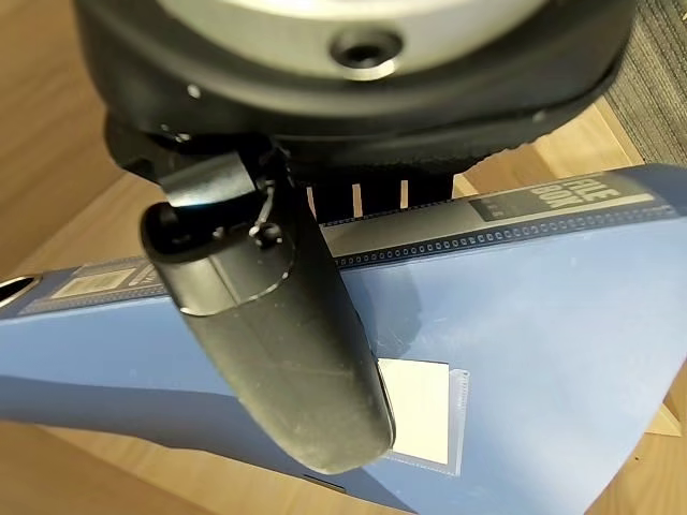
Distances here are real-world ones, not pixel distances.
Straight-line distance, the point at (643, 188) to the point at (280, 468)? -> 0.183 m
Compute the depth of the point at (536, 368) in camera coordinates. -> 0.080 m
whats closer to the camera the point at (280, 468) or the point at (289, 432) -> the point at (289, 432)
